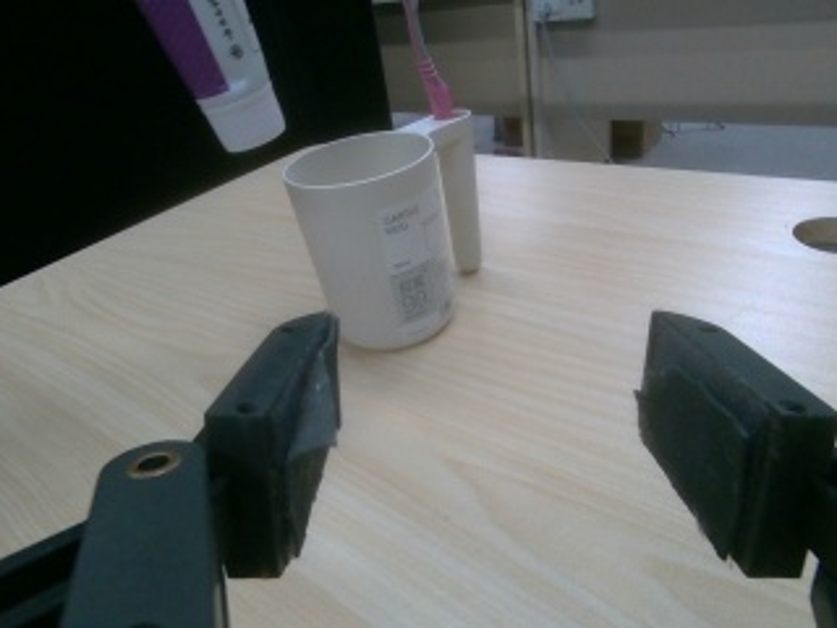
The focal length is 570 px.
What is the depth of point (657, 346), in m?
0.097
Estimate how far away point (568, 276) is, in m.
0.341
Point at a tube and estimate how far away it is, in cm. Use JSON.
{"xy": [202, 30], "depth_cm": 20.1}
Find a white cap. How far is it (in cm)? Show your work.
Position in the image: (249, 124)
Opposite edges: (216, 129), (279, 109)
Size in the image = sqrt((279 - 216)^2 + (129 - 109)^2) = 66 px
Real size: about 2.5 cm
Distance from the camera = focal length * real size / size in the image = 570 * 2.5 / 66 = 21.6 cm
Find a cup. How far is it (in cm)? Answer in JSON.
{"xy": [364, 189], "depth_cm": 25.0}
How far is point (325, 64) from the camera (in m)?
1.219
